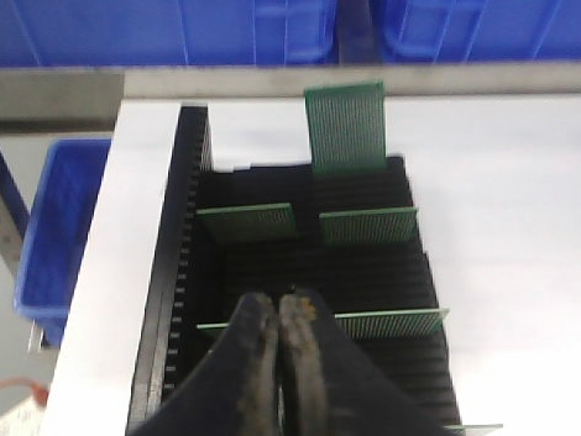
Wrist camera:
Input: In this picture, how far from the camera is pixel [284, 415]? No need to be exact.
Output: ~114 mm.
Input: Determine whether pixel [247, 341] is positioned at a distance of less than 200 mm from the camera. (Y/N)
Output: Y.
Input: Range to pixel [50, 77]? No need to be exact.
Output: ~569 mm.
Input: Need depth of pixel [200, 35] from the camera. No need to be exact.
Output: ~548 mm.
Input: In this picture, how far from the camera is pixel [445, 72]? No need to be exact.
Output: ~584 mm.
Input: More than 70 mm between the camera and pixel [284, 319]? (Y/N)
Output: Y.
